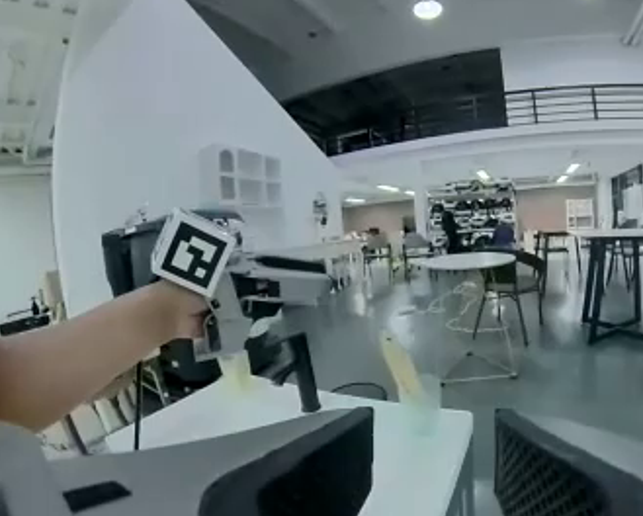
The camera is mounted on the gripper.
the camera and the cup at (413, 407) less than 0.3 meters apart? no
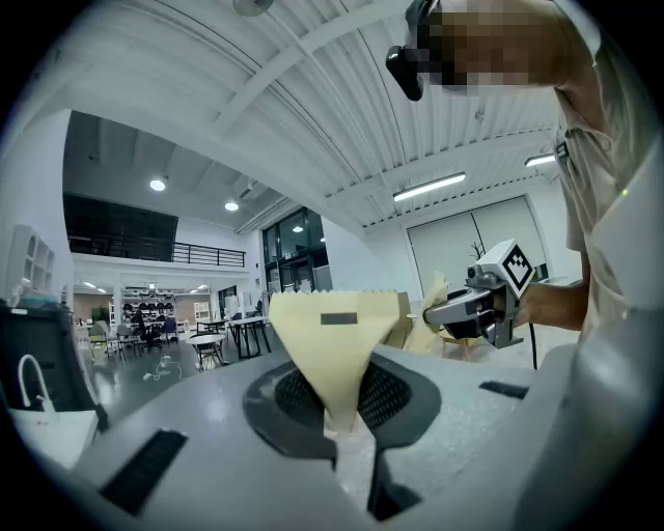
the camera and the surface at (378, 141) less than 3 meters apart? yes
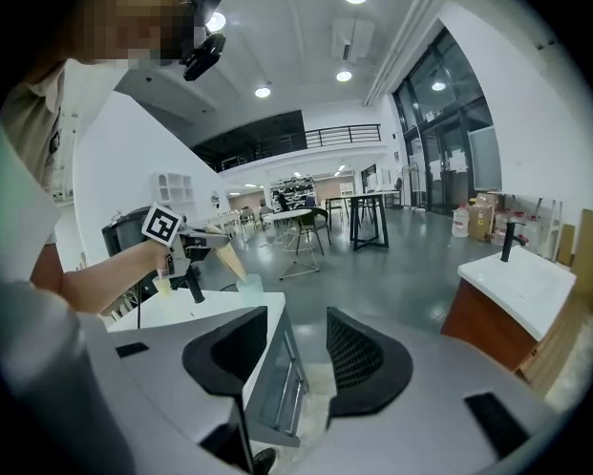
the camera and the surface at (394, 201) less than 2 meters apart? no
